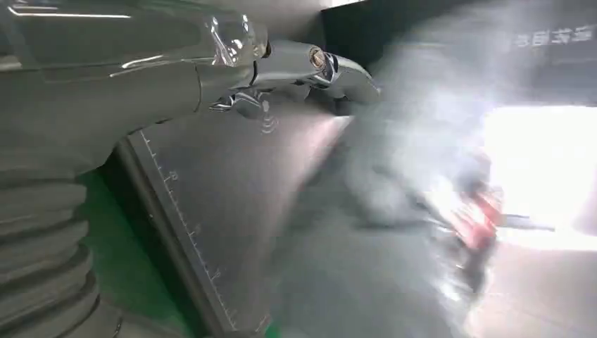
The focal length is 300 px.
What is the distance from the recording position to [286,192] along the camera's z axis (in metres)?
0.339

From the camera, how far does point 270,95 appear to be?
0.303 meters

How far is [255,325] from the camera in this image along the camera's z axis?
29.2 centimetres

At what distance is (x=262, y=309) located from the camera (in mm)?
303

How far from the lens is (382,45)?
1.158 feet

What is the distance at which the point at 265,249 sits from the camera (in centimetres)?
30.6
